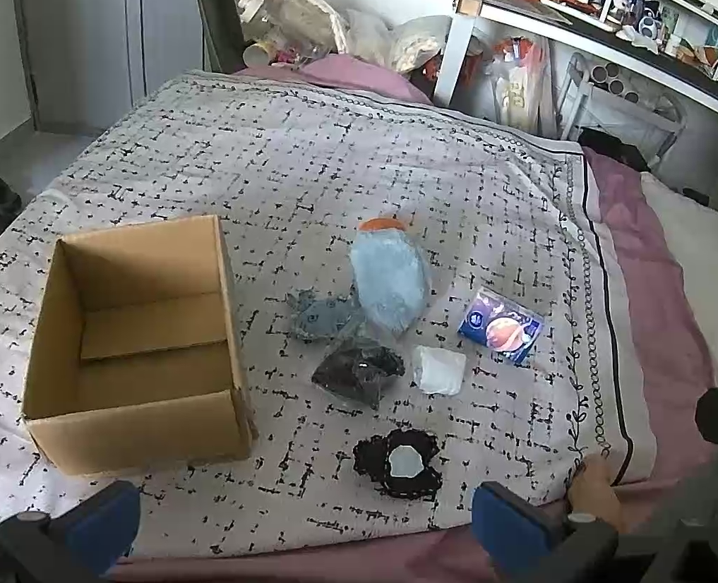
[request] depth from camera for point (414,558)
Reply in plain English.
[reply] Maybe 13 in.
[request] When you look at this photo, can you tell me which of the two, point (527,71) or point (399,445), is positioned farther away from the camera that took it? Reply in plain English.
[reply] Looks like point (527,71).
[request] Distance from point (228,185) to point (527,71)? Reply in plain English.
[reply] It's about 34 in.
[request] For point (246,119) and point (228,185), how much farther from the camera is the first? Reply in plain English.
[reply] by 5 in
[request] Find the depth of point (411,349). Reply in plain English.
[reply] I'd estimate 19 in.
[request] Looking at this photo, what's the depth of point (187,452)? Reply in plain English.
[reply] I'd estimate 14 in.
